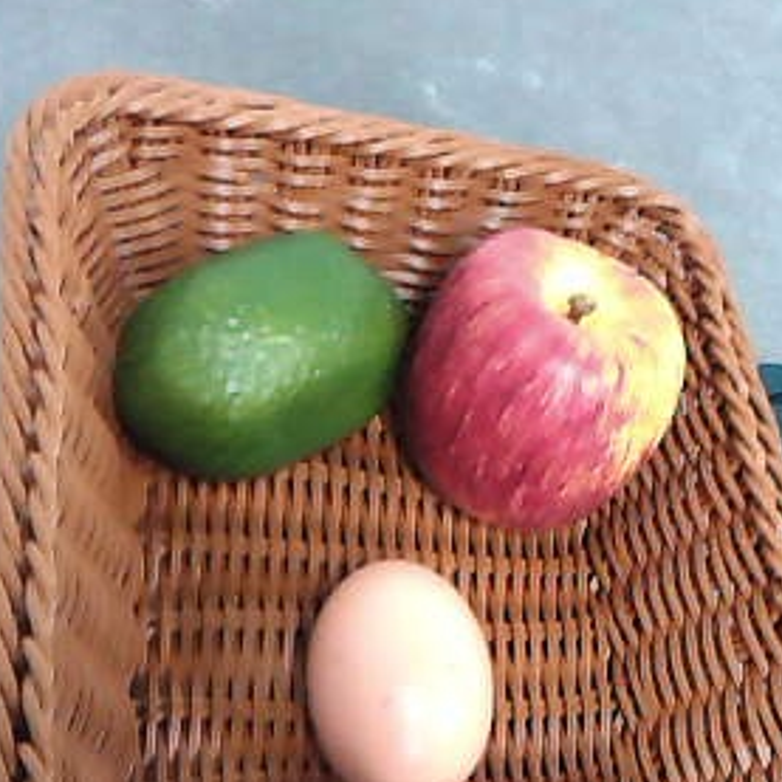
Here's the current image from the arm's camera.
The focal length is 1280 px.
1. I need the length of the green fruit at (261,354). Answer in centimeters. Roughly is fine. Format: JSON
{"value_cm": 7}
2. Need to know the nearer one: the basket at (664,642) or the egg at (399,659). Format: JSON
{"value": "egg"}
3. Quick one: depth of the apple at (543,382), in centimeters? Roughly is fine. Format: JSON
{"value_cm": 31}
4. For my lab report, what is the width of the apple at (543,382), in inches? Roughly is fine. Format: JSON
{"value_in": 3}
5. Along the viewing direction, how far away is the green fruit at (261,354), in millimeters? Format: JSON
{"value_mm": 302}
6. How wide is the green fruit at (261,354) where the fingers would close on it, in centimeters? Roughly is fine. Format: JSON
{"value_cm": 5}
